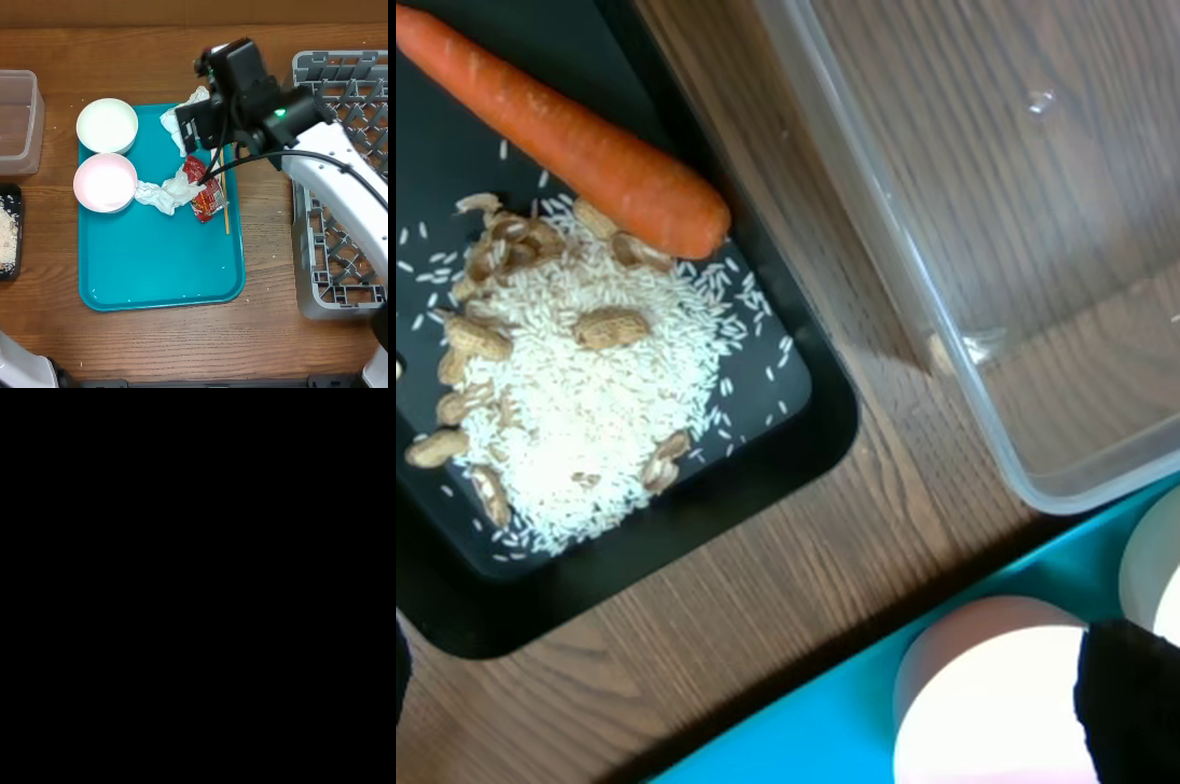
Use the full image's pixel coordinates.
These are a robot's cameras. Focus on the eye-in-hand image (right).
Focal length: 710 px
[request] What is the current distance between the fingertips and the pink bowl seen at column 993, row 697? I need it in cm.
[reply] 23.9
